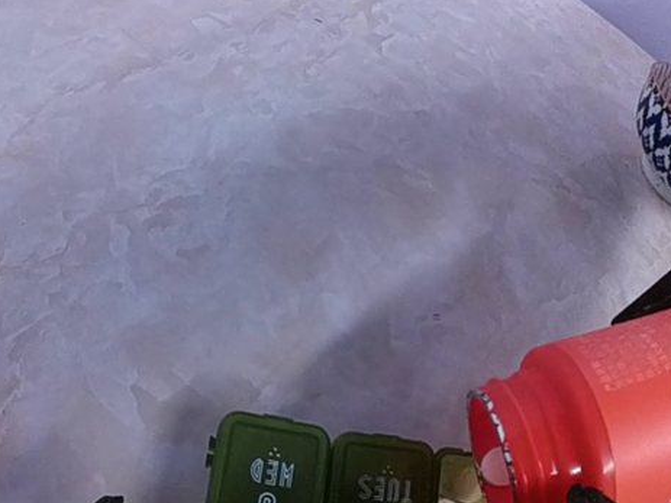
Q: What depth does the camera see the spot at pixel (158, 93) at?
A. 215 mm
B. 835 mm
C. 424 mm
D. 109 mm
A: A. 215 mm
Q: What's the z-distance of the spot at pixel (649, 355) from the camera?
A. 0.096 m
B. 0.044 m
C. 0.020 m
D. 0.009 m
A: A. 0.096 m
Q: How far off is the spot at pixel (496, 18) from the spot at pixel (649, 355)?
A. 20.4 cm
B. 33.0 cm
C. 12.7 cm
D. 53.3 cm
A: B. 33.0 cm
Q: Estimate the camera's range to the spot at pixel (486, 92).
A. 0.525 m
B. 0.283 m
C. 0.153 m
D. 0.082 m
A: B. 0.283 m
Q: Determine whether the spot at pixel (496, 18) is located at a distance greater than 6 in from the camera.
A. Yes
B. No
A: A. Yes
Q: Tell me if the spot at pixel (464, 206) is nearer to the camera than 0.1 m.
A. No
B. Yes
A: A. No
